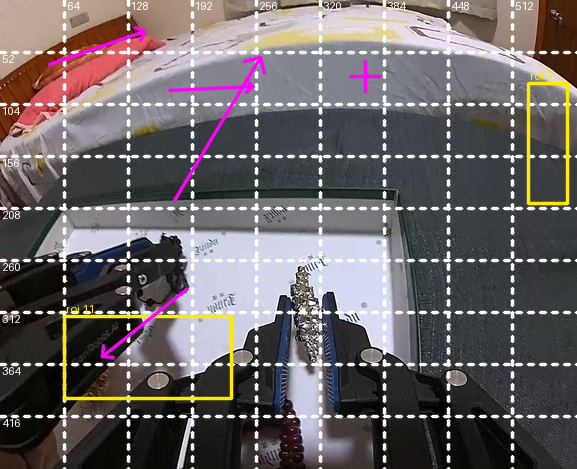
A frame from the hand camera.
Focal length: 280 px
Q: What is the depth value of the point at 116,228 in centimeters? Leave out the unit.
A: 22.6
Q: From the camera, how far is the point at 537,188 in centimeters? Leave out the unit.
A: 18.2
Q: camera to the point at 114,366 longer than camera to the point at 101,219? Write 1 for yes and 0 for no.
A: 0
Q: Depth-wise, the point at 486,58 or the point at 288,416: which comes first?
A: point at 288,416
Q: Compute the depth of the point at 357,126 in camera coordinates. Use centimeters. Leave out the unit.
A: 29.8
